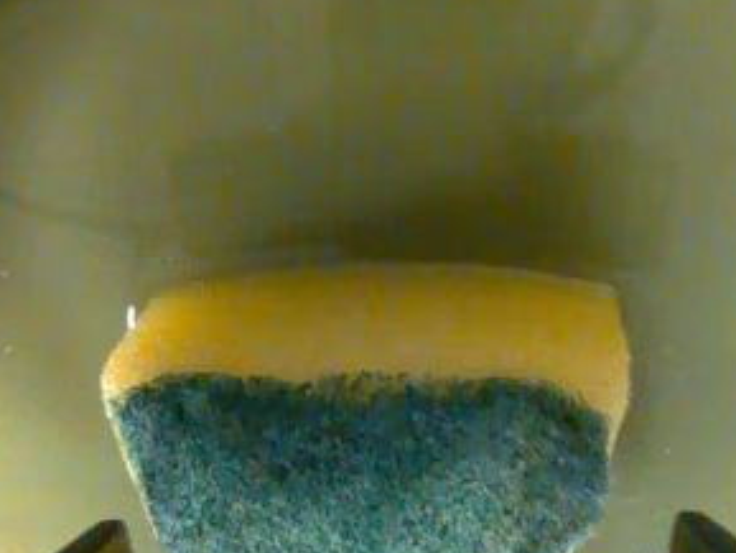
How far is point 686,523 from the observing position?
0.293 feet

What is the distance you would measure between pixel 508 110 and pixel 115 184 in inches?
1.82

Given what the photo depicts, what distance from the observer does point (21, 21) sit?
0.303 ft

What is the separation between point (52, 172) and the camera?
98 millimetres

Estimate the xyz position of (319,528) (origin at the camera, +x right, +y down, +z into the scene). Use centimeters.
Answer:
(-0.5, 2.5, 8.2)

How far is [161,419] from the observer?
0.266ft

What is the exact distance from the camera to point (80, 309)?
0.341 ft

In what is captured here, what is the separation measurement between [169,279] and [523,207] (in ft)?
0.14

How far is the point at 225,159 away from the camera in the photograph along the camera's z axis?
0.10 metres

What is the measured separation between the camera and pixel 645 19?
3.42 inches

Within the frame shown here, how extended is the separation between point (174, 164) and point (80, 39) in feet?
0.06

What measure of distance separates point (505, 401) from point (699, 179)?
0.04 m

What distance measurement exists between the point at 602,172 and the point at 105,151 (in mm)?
57

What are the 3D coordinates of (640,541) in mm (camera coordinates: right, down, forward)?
(37, 36, 110)

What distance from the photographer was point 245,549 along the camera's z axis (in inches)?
3.29

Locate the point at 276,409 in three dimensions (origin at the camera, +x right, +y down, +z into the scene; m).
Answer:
(-0.009, 0.012, 0.079)

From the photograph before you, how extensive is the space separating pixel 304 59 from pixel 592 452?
5.1 centimetres

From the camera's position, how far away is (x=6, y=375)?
10.8 cm
